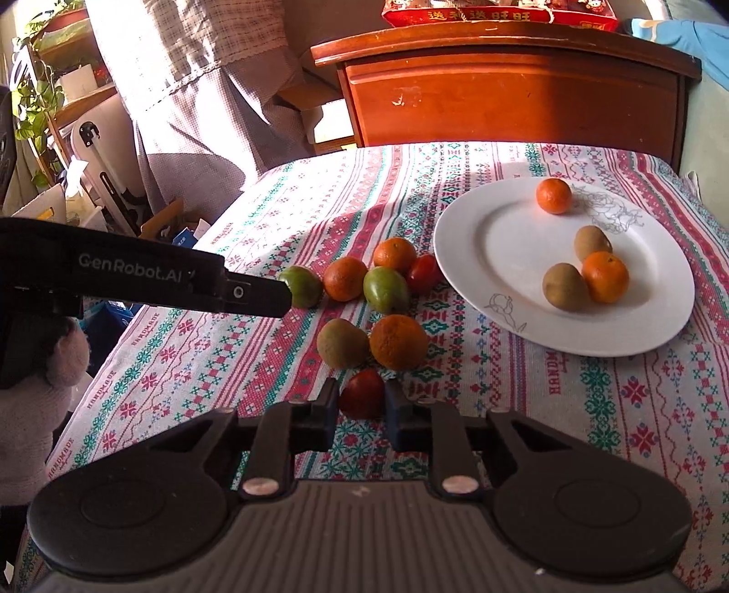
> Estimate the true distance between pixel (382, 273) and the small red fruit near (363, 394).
Around 9.2 centimeters
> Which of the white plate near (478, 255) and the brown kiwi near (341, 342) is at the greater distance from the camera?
The white plate
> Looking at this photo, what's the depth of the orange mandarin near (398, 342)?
Around 17.1 centimeters
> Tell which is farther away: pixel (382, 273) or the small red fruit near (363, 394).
Pixel (382, 273)
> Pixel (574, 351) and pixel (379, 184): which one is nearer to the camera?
Pixel (574, 351)
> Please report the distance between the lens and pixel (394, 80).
Around 35.0 centimeters
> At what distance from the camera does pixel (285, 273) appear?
Around 23.1 centimeters
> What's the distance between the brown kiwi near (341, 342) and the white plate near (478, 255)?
Around 11.7 centimeters
